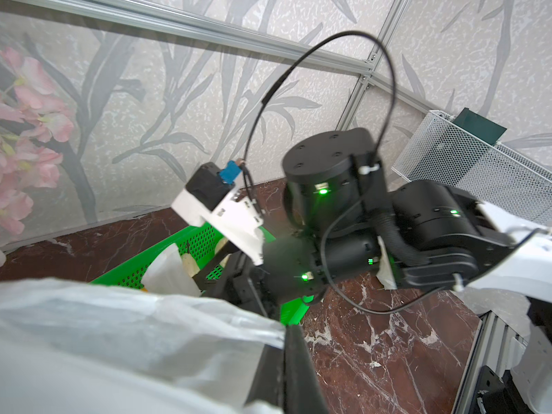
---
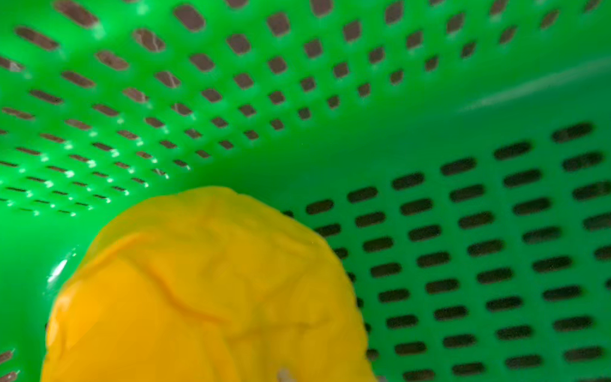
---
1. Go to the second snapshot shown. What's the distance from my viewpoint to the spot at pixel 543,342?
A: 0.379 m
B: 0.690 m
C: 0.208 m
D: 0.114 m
D
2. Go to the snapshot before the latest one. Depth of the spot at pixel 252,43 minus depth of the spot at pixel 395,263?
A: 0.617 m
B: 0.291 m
B
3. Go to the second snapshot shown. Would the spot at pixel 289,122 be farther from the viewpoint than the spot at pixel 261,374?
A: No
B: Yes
B
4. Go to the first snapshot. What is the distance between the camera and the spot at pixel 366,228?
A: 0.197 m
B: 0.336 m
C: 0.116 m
A
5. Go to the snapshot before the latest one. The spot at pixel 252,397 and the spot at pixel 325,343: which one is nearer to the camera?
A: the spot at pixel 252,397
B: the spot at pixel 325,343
A
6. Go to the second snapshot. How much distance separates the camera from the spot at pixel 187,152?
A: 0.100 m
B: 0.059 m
A
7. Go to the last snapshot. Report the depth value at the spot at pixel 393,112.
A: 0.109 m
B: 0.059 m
A
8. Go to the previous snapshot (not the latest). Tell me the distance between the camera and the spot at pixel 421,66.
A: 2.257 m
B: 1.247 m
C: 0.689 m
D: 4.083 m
C
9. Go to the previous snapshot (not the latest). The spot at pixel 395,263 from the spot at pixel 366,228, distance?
0.034 m.
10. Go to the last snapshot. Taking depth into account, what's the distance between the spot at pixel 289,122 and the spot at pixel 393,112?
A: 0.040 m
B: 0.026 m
B
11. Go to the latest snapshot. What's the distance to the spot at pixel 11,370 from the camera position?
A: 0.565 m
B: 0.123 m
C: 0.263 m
B
